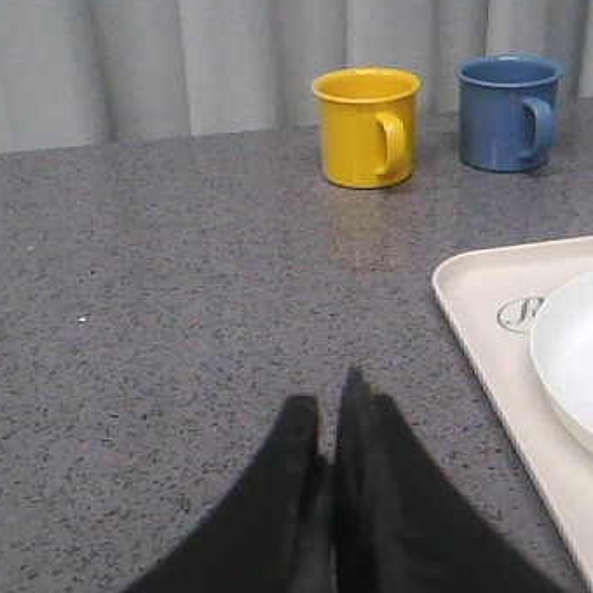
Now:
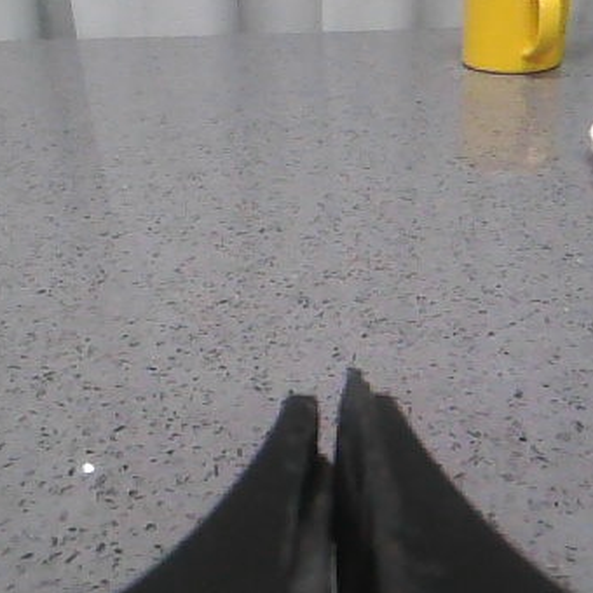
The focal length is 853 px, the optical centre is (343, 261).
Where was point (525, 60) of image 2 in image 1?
[379, 177]
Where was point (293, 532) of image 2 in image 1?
on the gripper
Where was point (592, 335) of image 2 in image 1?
hidden
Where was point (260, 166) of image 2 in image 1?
[137, 330]
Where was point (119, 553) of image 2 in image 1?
out of view
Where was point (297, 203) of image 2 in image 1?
[172, 377]
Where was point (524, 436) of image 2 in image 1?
out of view
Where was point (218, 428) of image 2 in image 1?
out of view
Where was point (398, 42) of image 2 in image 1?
[264, 145]
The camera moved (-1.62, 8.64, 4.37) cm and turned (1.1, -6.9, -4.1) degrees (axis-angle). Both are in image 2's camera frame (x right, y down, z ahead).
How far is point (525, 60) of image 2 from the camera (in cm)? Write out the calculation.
In image 1: (379, 177)
Lens distortion: small
Corrected for the turn = (379, 177) rotated by (-1.1, 6.9, 4.1) degrees = (488, 199)
Shift in y = 199 − 60 = 139 px
Pixels from centre = 199 − 261 = -62 px
Depth = (focal length × move down − pixels from centre × move ahead) ÷ shift = (853 × 8.64 − (-62) × 4.37) ÷ 139 = (7369.92 − (-270.94)) ÷ 139 = 7640.86 ÷ 139 = 55.0 cm
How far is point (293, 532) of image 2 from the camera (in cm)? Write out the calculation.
In image 1: it moves with the camera, so can't triangulate
Estimated depth ≈ 8.1 cm
